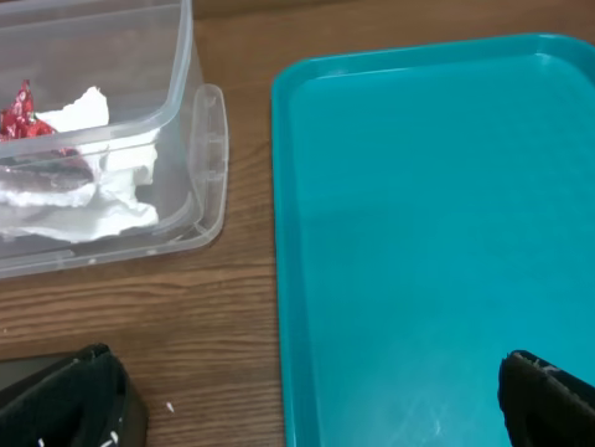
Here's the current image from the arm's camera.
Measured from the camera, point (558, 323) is 0.223m away.
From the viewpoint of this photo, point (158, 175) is 0.252m away.
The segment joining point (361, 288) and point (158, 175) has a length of 0.144m.
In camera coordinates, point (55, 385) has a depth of 0.075m.
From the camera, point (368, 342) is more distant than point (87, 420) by 0.143m.
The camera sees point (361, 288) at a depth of 0.250m.
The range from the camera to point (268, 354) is 0.232m.
